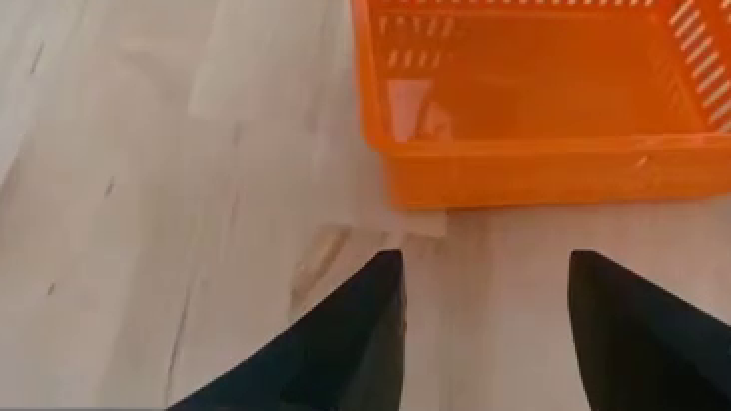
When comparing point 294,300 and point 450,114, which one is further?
point 450,114

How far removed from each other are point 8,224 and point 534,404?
166 millimetres

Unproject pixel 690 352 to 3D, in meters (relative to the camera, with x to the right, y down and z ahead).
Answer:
(0.035, 0.016, 0.068)

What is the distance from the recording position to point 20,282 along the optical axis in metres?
0.199

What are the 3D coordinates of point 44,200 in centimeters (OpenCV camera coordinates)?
(-9.8, -0.2, 21.1)

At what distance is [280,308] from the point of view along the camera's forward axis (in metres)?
0.200

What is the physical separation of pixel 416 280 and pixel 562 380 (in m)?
0.054

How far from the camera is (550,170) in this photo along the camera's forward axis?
186 mm

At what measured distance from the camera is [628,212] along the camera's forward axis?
222mm

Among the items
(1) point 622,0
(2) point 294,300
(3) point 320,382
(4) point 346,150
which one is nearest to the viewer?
(3) point 320,382

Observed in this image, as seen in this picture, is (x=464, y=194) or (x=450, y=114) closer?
(x=464, y=194)

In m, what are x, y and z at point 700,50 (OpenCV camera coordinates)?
(0.133, -0.061, 0.241)

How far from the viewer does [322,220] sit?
0.214 metres

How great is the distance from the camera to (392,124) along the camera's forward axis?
23.1 cm

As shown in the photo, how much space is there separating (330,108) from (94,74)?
0.270 ft

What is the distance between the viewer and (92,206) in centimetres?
21.1

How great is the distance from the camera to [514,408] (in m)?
0.190

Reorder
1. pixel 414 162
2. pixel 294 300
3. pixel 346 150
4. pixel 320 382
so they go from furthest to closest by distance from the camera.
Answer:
1. pixel 346 150
2. pixel 294 300
3. pixel 414 162
4. pixel 320 382

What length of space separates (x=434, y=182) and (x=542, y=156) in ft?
0.108

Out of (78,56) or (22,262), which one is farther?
(78,56)

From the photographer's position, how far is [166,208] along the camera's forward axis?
0.697 ft

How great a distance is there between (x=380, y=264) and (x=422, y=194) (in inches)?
3.99

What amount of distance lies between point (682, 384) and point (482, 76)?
19.1 cm
